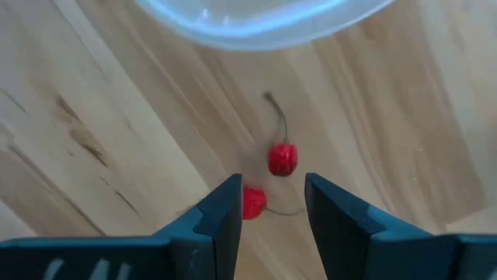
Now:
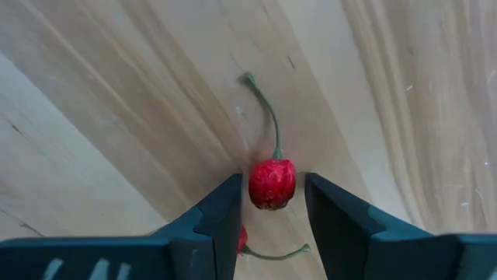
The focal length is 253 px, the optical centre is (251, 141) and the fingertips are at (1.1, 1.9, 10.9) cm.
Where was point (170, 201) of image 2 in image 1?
[214, 173]
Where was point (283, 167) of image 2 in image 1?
[290, 149]
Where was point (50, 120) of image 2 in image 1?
[148, 118]
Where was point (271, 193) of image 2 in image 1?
[282, 165]
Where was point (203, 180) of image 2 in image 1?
[237, 159]
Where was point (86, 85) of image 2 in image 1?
[171, 94]
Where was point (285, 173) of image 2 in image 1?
[291, 153]
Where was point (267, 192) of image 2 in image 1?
[279, 165]
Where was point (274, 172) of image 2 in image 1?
[284, 151]
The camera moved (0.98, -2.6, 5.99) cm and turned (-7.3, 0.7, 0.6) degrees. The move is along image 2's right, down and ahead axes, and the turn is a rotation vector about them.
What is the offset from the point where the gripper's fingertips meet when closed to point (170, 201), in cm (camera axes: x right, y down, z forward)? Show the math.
Match in image 1: (214, 173)
Lens distortion: small
With the camera's turn undone = (214, 173) rotated by (7.3, -0.7, -0.6) degrees = (211, 141)
Parallax in y = 141 − 201 = -60 px
Pixels from centre = 141 − 141 = 0 px
Depth = (focal length × move down − pixels from centre × move ahead) / parallax = (253 × (-2.6) − 0 × 5.99) / (-60) = (-657.8 − 0) / (-60) = -657.8 / (-60) = 11.0 cm
Right of the camera = (x − centre x) × depth / focal length = (170 − 251) × 11.0 / 253 = -3.5 cm
Down from the camera = (y − centre y) × depth / focal length = (201 − 141) × 11.0 / 253 = 2.6 cm
Offset = (right, down, depth) − fingertips = (-3.5, 2.6, 11.0) − (1.1, 1.9, 10.9) = (-4.6, 0.7, 0.1) cm
Would closing now pinch that exact spot? maybe
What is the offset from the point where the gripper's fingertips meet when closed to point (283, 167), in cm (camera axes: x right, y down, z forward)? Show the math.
Match in image 1: (290, 149)
Lens distortion: small
With the camera's turn undone = (290, 149) rotated by (7.3, -0.7, -0.6) degrees = (287, 116)
Parallax in y = 116 − 167 = -51 px
Pixels from centre = 116 − 141 = -25 px
Depth = (focal length × move down − pixels from centre × move ahead) / parallax = (253 × (-2.6) − (-25) × 5.99) / (-51) = (-657.8 − (-149.75)) / (-51) = -508.05 / (-51) = 10.0 cm
Right of the camera = (x − centre x) × depth / focal length = (283 − 251) × 10.0 / 253 = 1.3 cm
Down from the camera = (y − centre y) × depth / focal length = (167 − 141) × 10.0 / 253 = 1.0 cm
Offset = (right, down, depth) − fingertips = (1.3, 1.0, 10.0) − (1.1, 1.9, 10.9) = (0.2, -0.9, -0.9) cm
Would closing now pinch that exact spot? maybe
